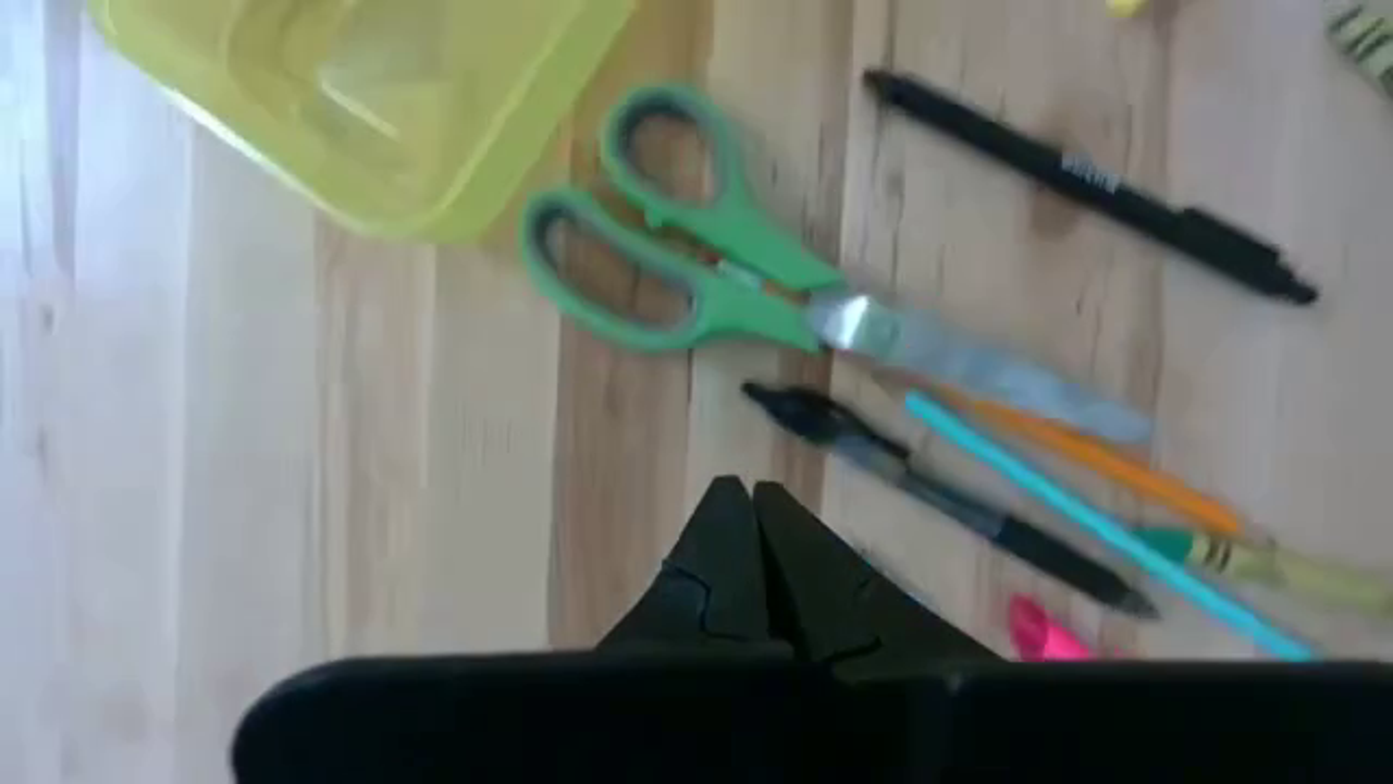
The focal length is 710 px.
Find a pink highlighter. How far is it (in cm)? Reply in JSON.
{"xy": [1048, 643], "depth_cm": 21.4}
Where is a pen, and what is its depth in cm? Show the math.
Location: (1222, 247)
Edge pixels: (868, 70), (1318, 295)
Size in pixels = √((1318 - 868)² + (295 - 70)²) = 503 px
True size ≈ 14.6 cm
Depth = focal length × true size / size in pixels = 710 × 14.6 / 503 = 20.6 cm
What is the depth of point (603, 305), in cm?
22.8
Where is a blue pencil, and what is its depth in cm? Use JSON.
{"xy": [1235, 619], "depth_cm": 20.6}
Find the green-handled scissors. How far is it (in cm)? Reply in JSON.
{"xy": [902, 338], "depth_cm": 21.8}
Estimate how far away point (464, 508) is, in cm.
23.5
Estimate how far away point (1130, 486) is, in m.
0.213
